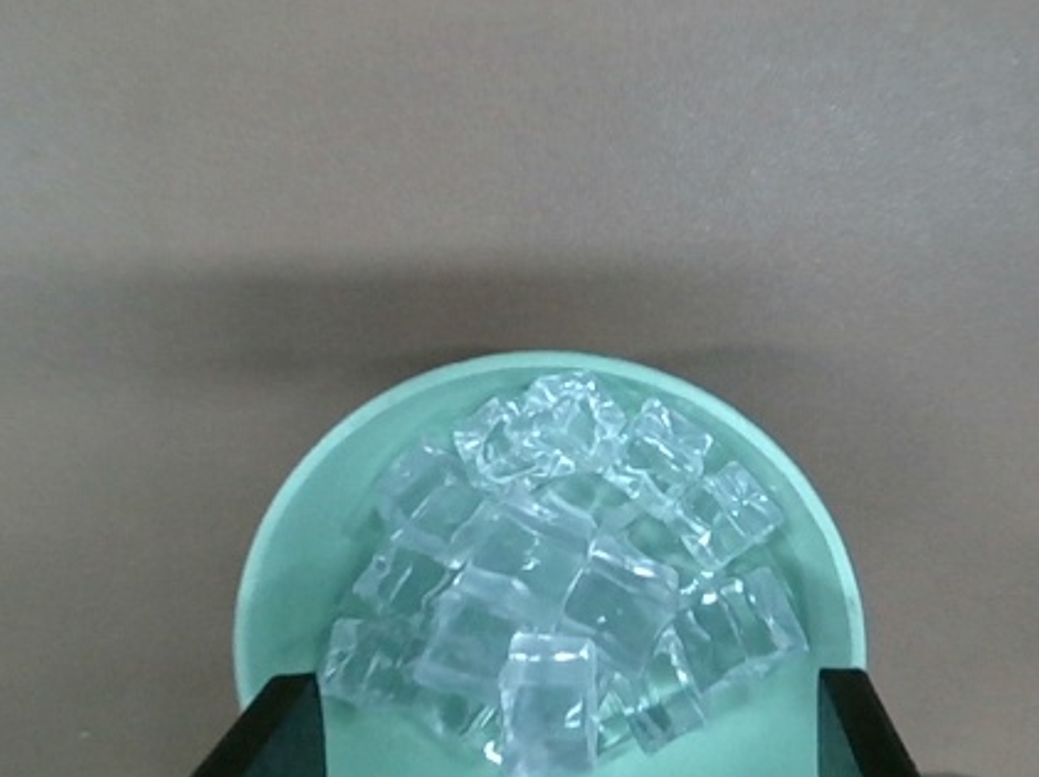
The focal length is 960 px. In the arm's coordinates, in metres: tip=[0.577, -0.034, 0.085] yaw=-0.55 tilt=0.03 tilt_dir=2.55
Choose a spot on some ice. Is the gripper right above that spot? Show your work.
Ice: at (556, 585)
Where the gripper would land: (590, 578)
Gap right in the picture ≈ -0.008 m
Gap up in the picture ≈ -0.002 m
Picture right, in the arm's axes = (cos(yaw), sin(yaw)) = (cos(-0.55), sin(-0.55)) = (0.853, -0.523)
Picture up, in the arm's axes = (-sin(yaw), cos(yaw)) = (0.523, 0.853)
Move = gap right · picture right + gap up · picture up = -0.008 · (0.853, -0.523) + (-0.002) · (0.523, 0.853) = (-0.008, 0.002) m
Goal = tip + move = (0.577, -0.034) + (-0.008, 0.002) = (0.569, -0.032) m
Distance to move = √((-0.008)² + 0.002²) = 0.008 m
Lined up (within 0.02 m)? 0.008 < 0.02, so yes
